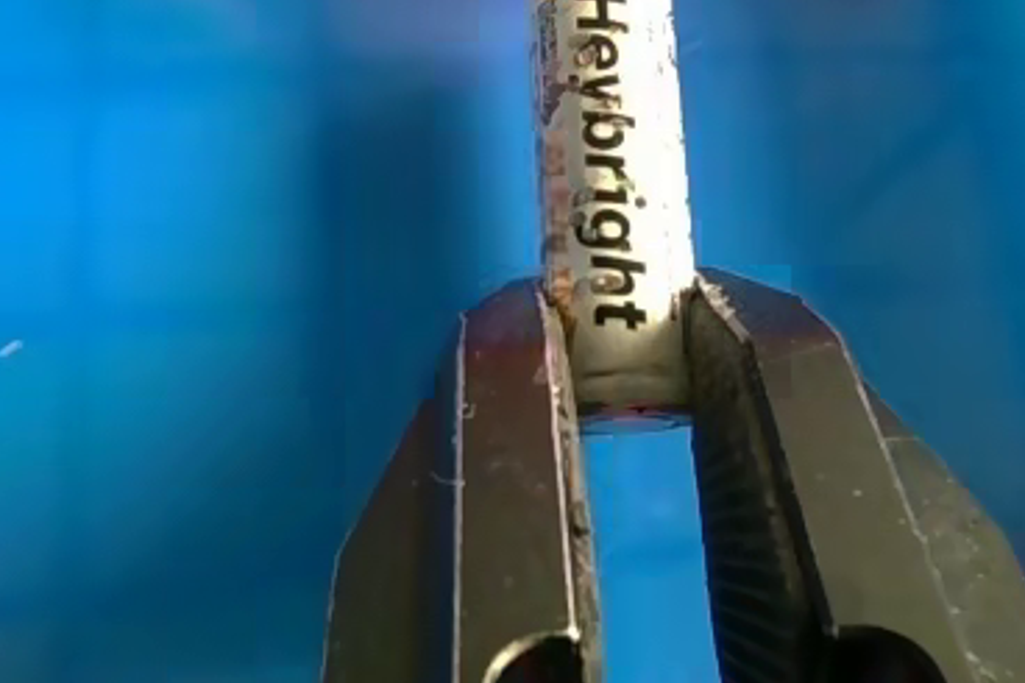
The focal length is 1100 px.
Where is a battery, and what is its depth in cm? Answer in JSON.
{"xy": [619, 266], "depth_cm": 9.2}
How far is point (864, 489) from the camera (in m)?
0.065
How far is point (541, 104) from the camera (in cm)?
10.1
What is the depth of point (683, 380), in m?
0.089
